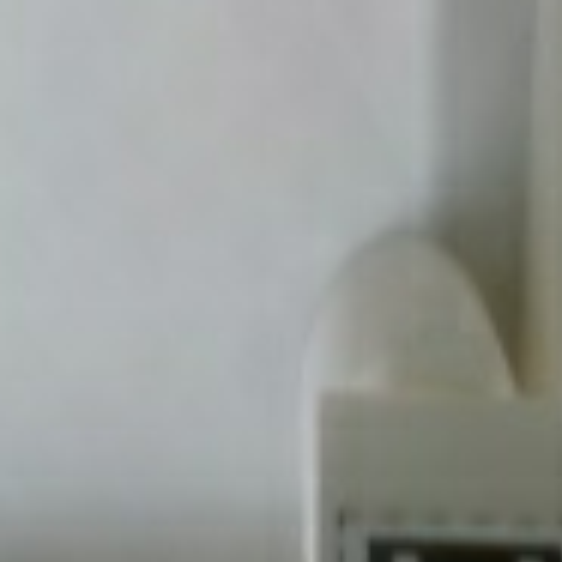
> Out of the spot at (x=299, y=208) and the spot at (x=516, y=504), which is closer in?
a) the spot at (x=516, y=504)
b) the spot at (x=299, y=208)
a) the spot at (x=516, y=504)
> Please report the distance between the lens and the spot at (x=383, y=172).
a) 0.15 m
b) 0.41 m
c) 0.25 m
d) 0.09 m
a) 0.15 m
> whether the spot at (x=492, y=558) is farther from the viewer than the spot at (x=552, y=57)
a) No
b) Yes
a) No
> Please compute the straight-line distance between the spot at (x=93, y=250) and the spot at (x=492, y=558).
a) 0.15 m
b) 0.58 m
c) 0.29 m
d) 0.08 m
d) 0.08 m
